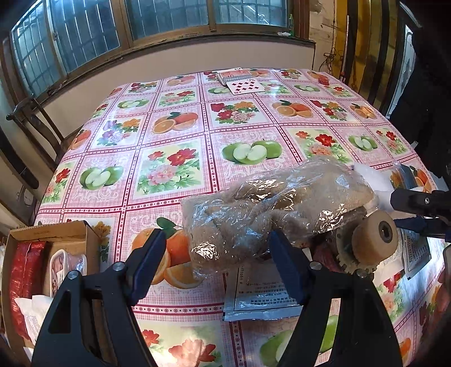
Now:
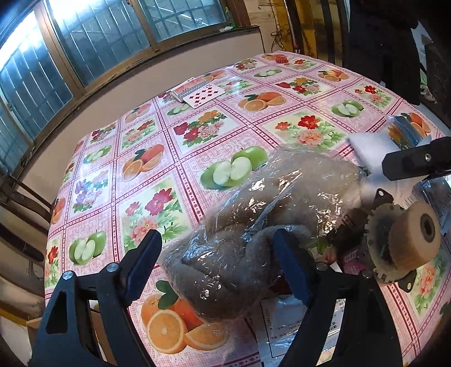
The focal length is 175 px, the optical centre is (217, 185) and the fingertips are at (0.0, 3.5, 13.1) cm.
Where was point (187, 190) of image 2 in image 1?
[208, 155]
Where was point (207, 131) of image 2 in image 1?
[239, 117]
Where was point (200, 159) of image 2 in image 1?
[227, 135]
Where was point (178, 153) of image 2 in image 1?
[209, 125]
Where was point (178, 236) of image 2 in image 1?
[190, 186]
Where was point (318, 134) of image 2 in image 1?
[329, 151]
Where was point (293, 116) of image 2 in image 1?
[314, 130]
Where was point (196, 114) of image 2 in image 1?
[233, 99]
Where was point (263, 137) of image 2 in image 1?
[283, 137]
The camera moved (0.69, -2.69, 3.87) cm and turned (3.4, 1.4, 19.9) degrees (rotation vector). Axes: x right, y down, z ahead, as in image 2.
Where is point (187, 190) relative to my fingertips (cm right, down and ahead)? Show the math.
Same point in image 1: (208, 155)
Lens distortion: small
Corrected for the turn = (208, 155) rotated by (-3.4, -1.4, -19.9) degrees = (196, 171)
Parallax in y = 171 - 190 = -19 px
Pixels from centre = 171 - 185 = -14 px
Depth = (focal length * move down - pixels from centre * move ahead) / parallax = (175 * (-2.69) - (-14) * 3.87) / (-19) = (-470.75 - (-54.18)) / (-19) = -416.57 / (-19) = 21.9 cm
Right of the camera = (x - centre x) * depth / focal length = (187 - 217) * 21.9 / 175 = -3.8 cm
Down from the camera = (y - centre y) * depth / focal length = (190 - 185) * 21.9 / 175 = 0.6 cm
From the fingertips = (right, down, depth) - fingertips = (-3.8, 0.6, 21.9) - (0.0, 3.5, 13.1) = (-3.8, -2.9, 8.8) cm
Would closing now pinch that exact spot? no
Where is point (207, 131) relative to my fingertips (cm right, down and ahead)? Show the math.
Same point in image 1: (239, 117)
Lens distortion: small
Corrected for the turn = (239, 117) rotated by (-3.4, -1.4, -19.9) degrees = (212, 126)
Parallax in x = 212 - 207 = 5 px, too small to triangulate
Estimated depth ≈ 27.4 cm
Right of the camera ≈ -1.6 cm
Down from the camera ≈ -8.7 cm
From the fingertips = (right, down, depth) - fingertips = (-1.6, -8.7, 27.4) - (0.0, 3.5, 13.1) = (-1.6, -12.2, 14.3) cm
Would closing now pinch that exact spot? no
